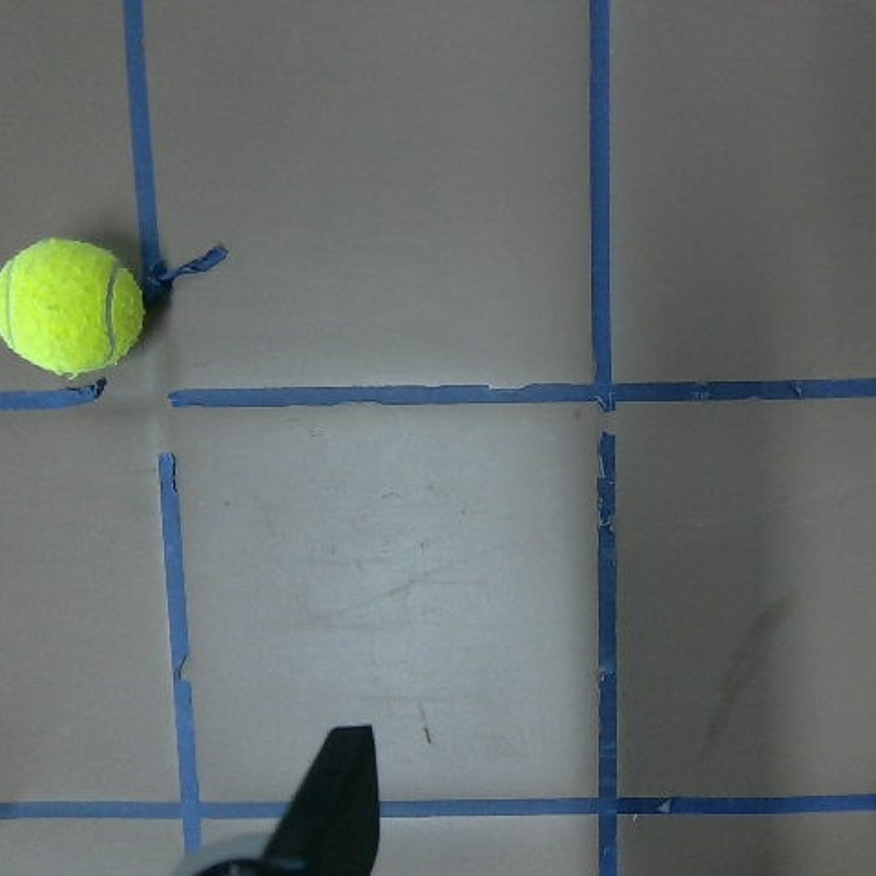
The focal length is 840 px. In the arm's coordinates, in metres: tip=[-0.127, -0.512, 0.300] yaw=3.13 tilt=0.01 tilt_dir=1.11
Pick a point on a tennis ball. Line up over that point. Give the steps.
Tennis ball: at (64, 302)
Where the gripper would land: (587, 480)
Offset right in the picture ~ -0.247 m
Offset up in the picture ~ 0.095 m
Picture right, in the arm's axes = (cos(yaw), sin(yaw)) = (cos(3.13), sin(3.13)) = (-1.000, 0.012)
Picture up, in the arm's axes = (-sin(yaw), cos(yaw)) = (-0.012, -1.000)
Move = offset right * picture right + offset up * picture up = -0.247 * (-1.000, 0.012) + 0.095 * (-0.012, -1.000) = (0.246, -0.098) m
Goal = tip + move = (-0.127, -0.512) + (0.246, -0.098) = (0.119, -0.610) m
Length of the move = sqrt(0.246**2 + (-0.098)**2) = 0.265 m
Already lined up (within 0.02 m)? 0.265 >= 0.02, so no
